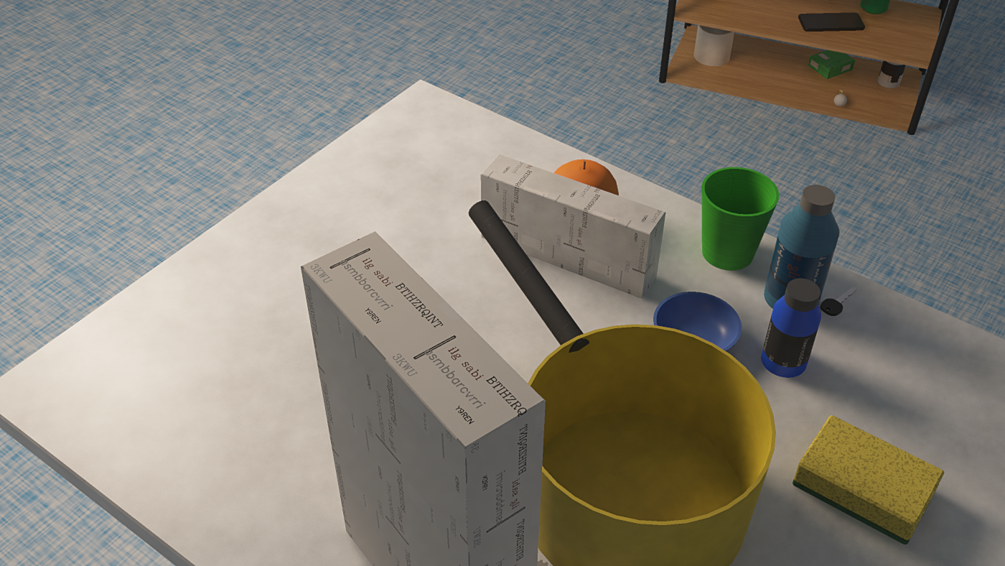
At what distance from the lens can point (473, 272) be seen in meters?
1.145

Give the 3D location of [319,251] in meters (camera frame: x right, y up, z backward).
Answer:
(-0.196, 0.033, -1.167)

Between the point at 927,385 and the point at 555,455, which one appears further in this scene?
the point at 927,385

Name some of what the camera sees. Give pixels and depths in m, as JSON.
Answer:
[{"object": "bottle", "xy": [792, 330], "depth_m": 0.999}, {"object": "pot", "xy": [639, 436], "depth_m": 0.988}]

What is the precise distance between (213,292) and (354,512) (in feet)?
1.170

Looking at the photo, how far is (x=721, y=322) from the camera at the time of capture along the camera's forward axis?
108.2 centimetres

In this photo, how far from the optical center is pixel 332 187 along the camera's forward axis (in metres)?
1.244

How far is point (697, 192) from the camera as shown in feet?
7.759

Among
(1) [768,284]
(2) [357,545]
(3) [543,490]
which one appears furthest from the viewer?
(1) [768,284]

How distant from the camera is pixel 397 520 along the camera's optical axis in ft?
2.544

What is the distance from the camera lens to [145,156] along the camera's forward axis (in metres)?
2.444

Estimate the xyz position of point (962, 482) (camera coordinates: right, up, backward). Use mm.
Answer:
(403, -175, -959)

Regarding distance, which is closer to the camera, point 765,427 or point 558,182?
point 765,427

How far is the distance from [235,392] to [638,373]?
1.237 feet

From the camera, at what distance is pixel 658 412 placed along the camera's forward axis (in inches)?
39.47

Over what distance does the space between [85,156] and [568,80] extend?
1.134m

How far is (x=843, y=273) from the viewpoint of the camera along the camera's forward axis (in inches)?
45.15

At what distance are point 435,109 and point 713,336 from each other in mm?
481
